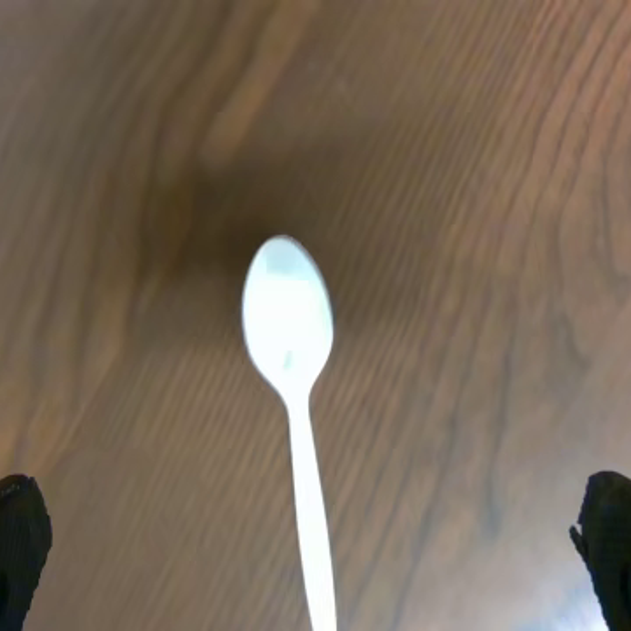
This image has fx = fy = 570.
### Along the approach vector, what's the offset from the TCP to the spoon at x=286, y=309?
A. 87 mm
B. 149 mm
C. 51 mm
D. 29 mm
B.

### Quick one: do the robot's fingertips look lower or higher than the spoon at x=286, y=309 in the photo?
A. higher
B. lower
B.

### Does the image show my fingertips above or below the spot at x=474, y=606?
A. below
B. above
B.

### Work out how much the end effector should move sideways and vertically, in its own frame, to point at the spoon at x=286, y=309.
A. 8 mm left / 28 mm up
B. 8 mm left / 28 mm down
B.

